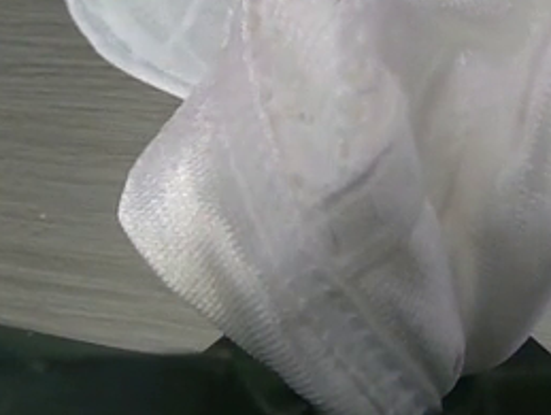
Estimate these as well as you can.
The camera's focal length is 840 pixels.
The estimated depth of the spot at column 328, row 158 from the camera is eight centimetres.
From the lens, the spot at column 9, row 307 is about forty-two centimetres away.
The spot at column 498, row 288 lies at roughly nine centimetres from the camera.
